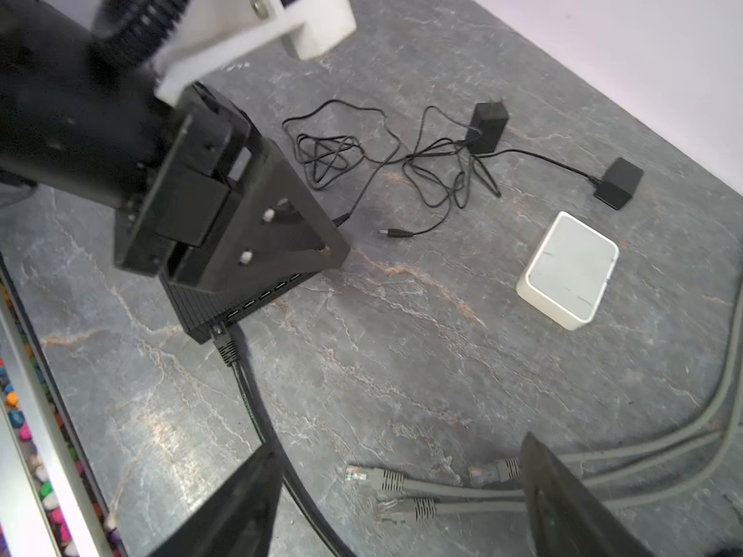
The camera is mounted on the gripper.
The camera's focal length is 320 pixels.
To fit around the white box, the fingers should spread 74 millimeters.
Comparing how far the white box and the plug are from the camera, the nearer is the plug.
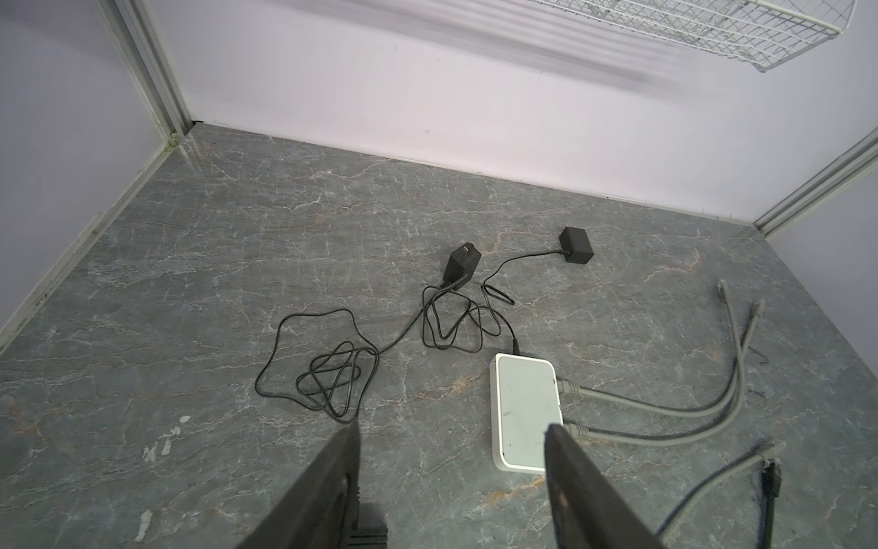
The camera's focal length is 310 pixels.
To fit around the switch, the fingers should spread 75 millimeters.
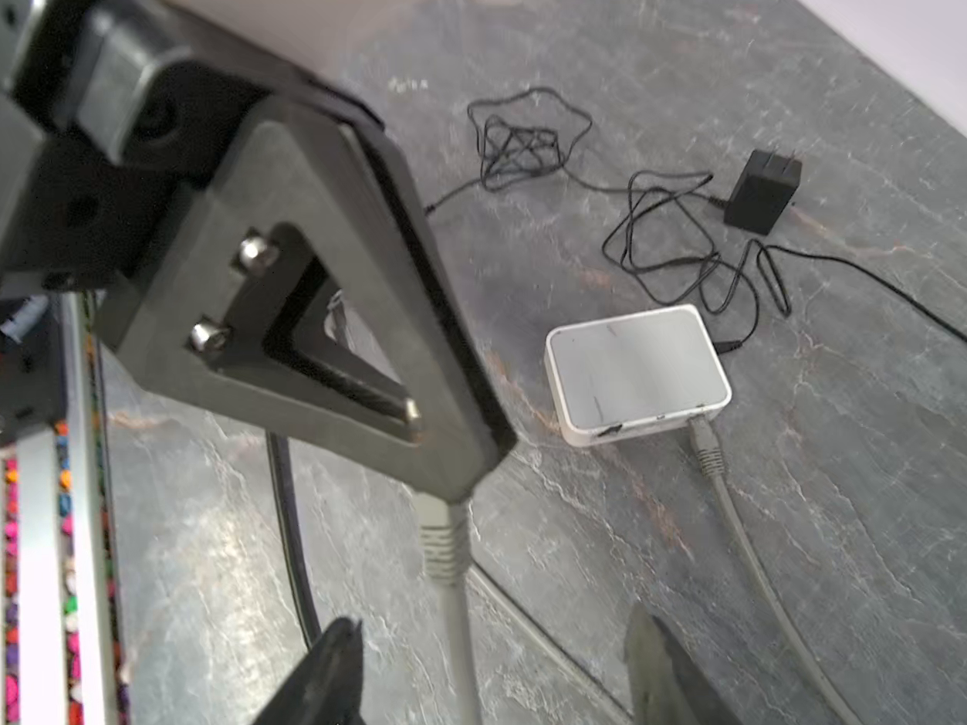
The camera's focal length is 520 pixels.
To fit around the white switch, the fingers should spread 73 millimeters.
